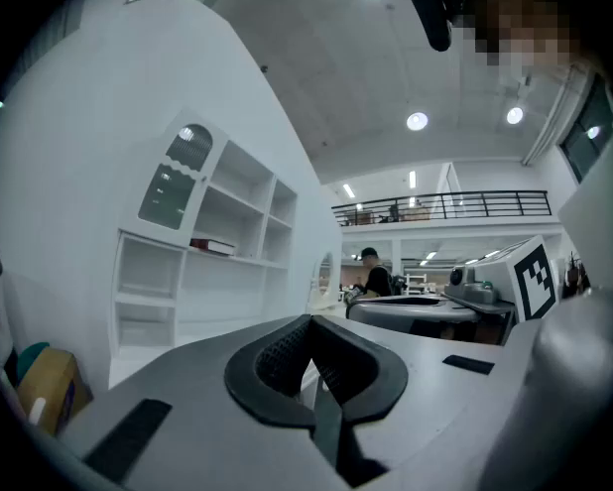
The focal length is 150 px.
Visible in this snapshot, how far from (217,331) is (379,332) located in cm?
114.6

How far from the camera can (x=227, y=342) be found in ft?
0.212

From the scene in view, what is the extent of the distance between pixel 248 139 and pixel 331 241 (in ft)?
5.810

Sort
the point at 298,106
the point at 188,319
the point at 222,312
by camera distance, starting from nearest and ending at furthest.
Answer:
the point at 188,319, the point at 222,312, the point at 298,106

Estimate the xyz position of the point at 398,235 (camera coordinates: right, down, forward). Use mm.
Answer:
(2365, -249, 3510)

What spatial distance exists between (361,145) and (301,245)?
4097 mm

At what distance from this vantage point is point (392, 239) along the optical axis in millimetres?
3567

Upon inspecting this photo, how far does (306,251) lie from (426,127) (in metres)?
4.360

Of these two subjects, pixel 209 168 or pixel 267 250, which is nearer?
pixel 209 168

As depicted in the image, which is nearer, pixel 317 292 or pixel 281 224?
pixel 281 224

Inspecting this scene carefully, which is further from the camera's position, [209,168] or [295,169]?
[295,169]

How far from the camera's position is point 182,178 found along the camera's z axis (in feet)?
1.678

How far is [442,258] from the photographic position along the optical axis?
4.021 meters

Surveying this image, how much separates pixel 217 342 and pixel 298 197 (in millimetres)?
1251

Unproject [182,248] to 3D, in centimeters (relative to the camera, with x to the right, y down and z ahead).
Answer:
(-53.7, 1.5, 53.9)

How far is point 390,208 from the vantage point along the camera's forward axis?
12.835 feet

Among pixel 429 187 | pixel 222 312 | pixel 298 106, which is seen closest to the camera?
pixel 222 312

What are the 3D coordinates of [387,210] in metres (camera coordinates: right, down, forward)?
(2.309, -0.987, 3.916)

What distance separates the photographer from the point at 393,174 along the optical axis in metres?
4.190

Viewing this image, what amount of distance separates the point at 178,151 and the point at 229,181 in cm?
46.9

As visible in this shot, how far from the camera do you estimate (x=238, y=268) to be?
1023 millimetres

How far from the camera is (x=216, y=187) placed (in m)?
0.660

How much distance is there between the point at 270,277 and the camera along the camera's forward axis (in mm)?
1188
